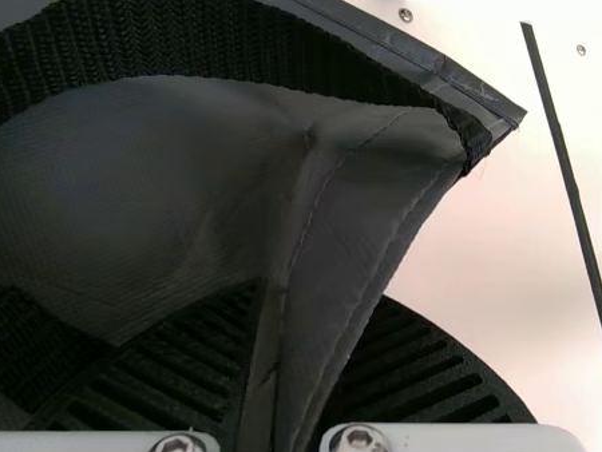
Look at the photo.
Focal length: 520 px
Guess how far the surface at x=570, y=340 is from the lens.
It's about 45.4 centimetres away.
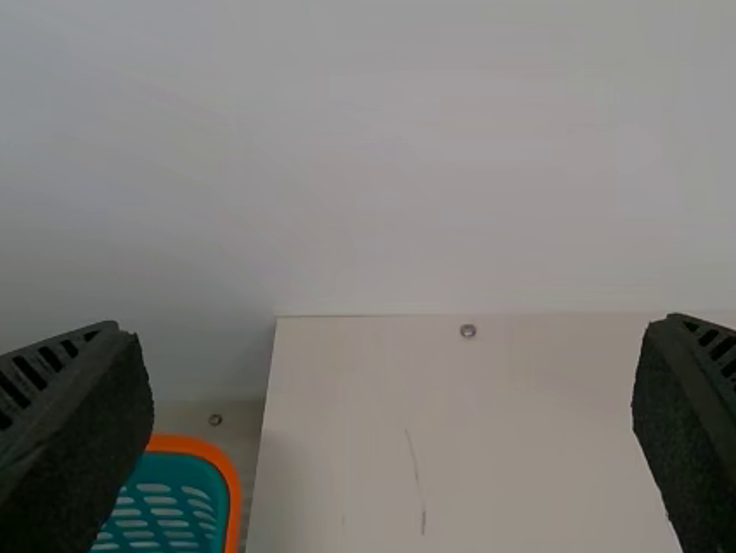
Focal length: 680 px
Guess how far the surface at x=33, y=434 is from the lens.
It's about 8.9 centimetres away.
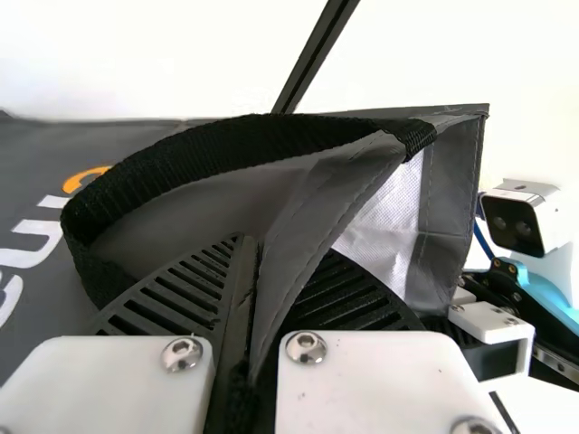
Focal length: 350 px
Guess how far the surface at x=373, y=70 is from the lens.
It's about 52.4 centimetres away.
